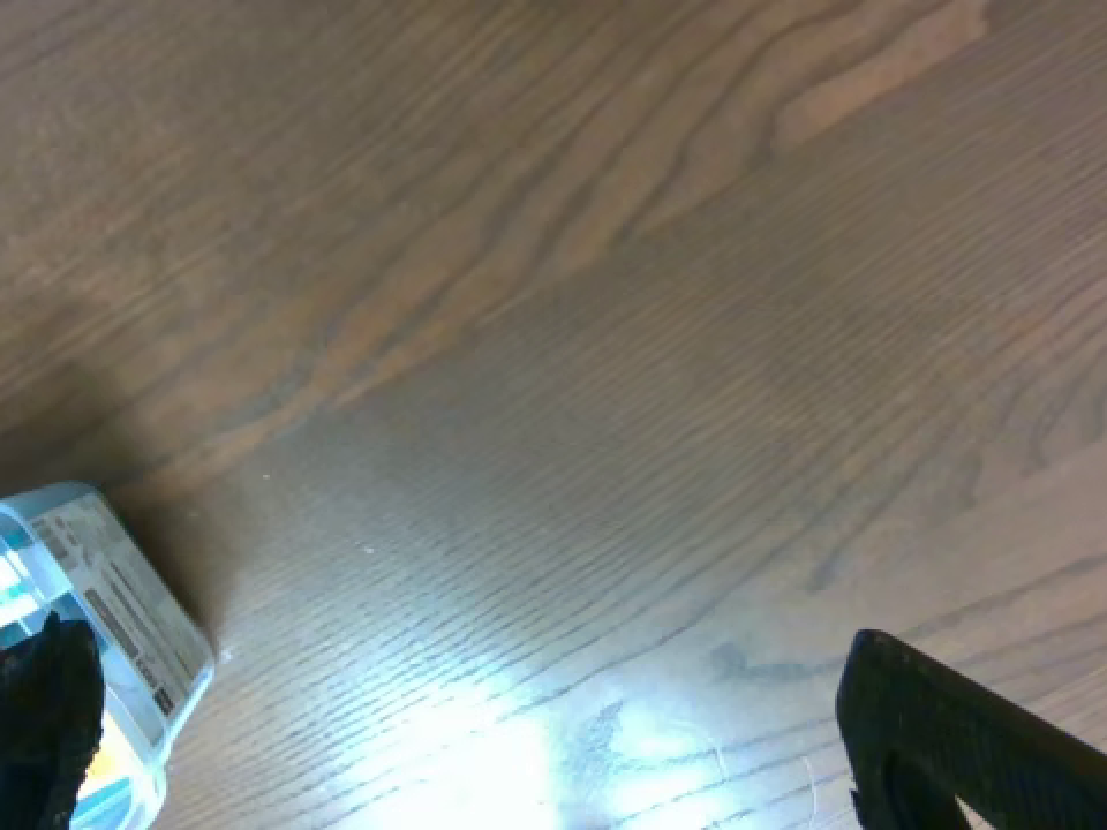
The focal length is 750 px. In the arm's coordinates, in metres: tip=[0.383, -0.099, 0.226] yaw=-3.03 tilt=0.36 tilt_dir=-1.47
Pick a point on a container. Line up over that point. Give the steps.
Container: pixel (31, 552)
Where the gripper would land: (468, 455)
Error right in the image ≈ -0.153 m
Error up in the image ≈ -0.025 m
Image right, in the arm's axes = (cos(yaw), sin(yaw)) = (cos(-3.03), sin(-3.03)) = (-0.994, -0.111)
Image up, in the arm's axes = (-sin(yaw), cos(yaw)) = (0.111, -0.994)
Move = error right * image right + error up * image up = -0.153 * (-0.994, -0.111) + (-0.025) * (0.111, -0.994) = (0.149, 0.042) m
Target = tip + move = (0.383, -0.099) + (0.149, 0.042) = (0.532, -0.057) m
Distance to move = sqrt(0.149^2 + 0.042^2) = 0.155 m
Lined up before moving (within 0.02 m)? 0.155 >= 0.02, so no
